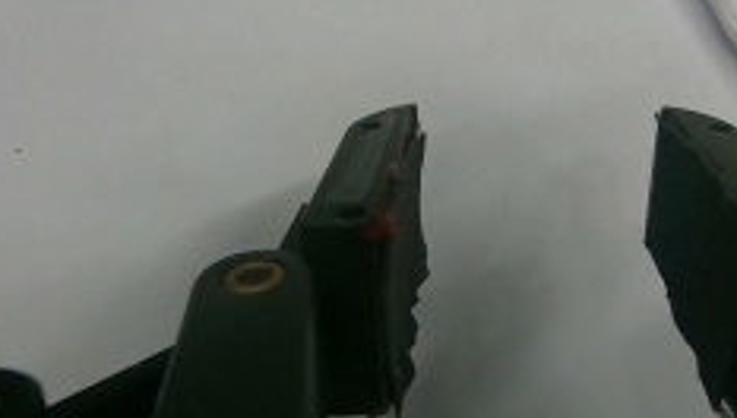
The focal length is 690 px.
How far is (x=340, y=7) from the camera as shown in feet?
0.526

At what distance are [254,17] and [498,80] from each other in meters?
0.058

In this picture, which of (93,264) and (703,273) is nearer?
(703,273)

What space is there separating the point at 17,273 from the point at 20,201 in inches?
0.60

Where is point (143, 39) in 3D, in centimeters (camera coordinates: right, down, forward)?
(-5.0, -3.9, 16.1)

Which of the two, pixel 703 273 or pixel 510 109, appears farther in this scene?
pixel 510 109

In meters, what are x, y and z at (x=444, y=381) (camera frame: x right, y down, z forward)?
(0.014, 0.031, 0.127)

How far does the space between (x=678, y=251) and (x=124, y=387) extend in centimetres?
6.8

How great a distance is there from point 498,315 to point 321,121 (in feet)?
0.182

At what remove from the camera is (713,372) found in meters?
0.078

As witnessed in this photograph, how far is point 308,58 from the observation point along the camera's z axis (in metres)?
0.156

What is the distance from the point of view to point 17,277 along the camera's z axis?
14.2cm

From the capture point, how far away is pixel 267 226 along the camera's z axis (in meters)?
0.142

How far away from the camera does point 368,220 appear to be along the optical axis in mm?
77

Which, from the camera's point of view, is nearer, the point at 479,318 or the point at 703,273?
the point at 703,273

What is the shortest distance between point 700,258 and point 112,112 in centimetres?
12.3

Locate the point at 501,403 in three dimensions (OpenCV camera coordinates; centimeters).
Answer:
(2.4, 3.5, 12.5)

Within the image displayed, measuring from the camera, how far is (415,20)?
0.157 metres

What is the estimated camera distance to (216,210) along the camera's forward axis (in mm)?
144

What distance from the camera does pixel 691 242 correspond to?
84 millimetres
